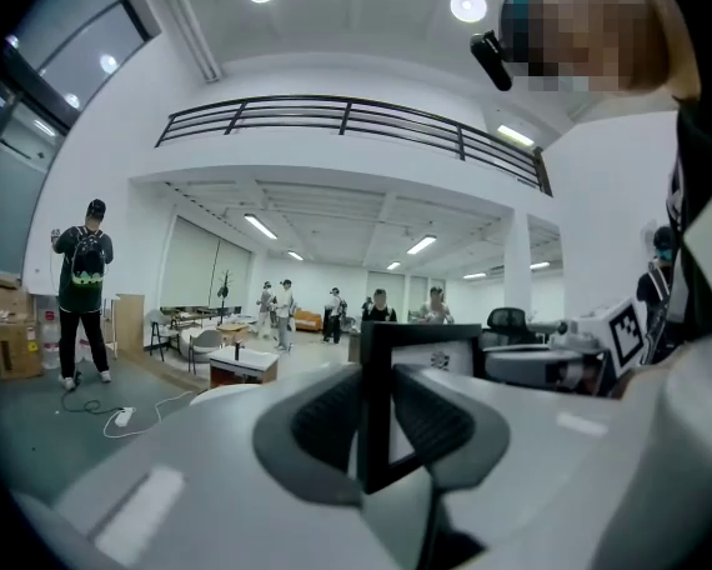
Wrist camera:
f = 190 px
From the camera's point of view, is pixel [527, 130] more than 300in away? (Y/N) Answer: N.
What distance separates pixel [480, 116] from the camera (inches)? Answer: 84in.
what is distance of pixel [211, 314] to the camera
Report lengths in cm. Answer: 453cm.
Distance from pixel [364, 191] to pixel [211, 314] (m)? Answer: 5.00m.
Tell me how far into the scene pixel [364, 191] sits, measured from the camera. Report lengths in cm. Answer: 242cm.
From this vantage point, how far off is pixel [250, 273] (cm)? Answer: 597cm.
